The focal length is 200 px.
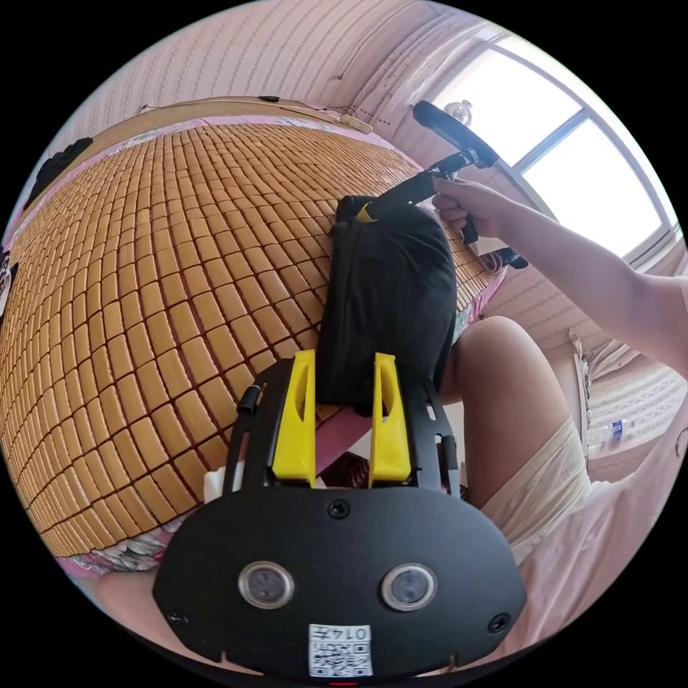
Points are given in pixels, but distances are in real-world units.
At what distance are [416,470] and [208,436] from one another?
167 millimetres

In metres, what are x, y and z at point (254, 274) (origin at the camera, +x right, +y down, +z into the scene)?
(-0.108, -0.090, 0.213)

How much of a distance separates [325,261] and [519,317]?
1797 mm

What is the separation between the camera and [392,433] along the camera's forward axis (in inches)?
2.88

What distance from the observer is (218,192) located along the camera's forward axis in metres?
0.234

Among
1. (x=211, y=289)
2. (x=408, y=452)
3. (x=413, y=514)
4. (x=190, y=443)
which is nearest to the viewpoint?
(x=413, y=514)

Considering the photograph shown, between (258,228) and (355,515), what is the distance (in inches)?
12.55

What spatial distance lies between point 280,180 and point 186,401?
1.379 feet

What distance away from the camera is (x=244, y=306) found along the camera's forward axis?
195 millimetres

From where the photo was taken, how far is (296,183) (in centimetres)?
31.5

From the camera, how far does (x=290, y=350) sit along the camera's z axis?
19.9 cm

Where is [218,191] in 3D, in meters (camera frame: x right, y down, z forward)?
(-0.220, -0.273, 0.235)

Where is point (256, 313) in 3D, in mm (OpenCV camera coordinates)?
(-95, -40, 198)

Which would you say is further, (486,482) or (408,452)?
(486,482)

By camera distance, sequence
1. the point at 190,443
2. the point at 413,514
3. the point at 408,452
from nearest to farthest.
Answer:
the point at 413,514 → the point at 408,452 → the point at 190,443

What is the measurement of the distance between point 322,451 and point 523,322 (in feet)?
6.175

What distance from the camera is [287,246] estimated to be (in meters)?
0.246

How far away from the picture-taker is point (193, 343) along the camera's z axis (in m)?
0.160

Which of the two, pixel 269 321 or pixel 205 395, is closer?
pixel 205 395

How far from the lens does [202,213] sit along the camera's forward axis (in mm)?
210

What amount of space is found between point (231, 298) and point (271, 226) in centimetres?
13.9

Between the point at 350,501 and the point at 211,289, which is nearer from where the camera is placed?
the point at 350,501

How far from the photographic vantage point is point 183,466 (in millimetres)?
120
